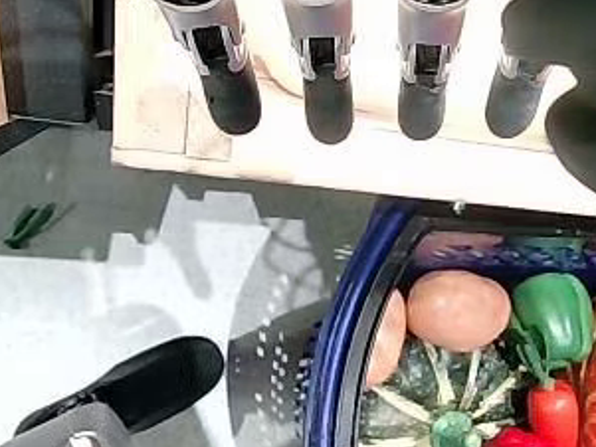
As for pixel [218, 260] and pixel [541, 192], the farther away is pixel [218, 260].
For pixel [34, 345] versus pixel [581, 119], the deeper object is pixel [34, 345].
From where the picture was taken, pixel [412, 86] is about 16.3 cm away.
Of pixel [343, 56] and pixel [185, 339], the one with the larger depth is pixel [185, 339].
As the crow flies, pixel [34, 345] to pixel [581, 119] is 65.9 cm.
